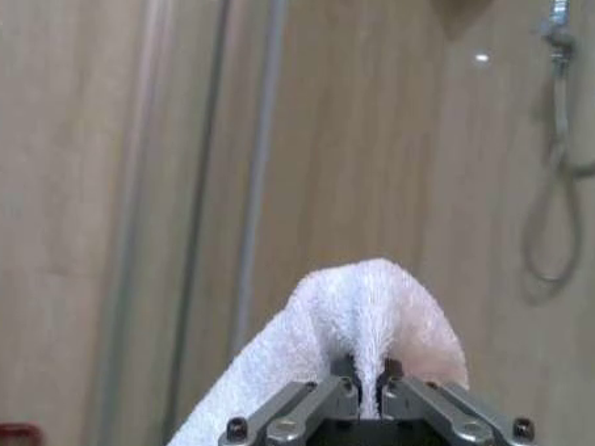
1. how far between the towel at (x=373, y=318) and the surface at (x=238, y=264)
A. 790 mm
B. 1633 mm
A
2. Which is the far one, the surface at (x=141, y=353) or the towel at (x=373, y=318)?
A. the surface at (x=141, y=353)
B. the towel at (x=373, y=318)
A
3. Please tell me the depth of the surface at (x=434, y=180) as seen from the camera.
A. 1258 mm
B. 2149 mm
A
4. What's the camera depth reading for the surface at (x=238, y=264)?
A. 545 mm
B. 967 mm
B
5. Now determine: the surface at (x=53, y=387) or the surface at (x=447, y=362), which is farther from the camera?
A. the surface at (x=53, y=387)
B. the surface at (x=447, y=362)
A
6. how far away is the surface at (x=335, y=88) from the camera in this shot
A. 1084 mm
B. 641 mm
A
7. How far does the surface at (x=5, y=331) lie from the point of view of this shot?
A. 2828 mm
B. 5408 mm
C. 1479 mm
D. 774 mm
D
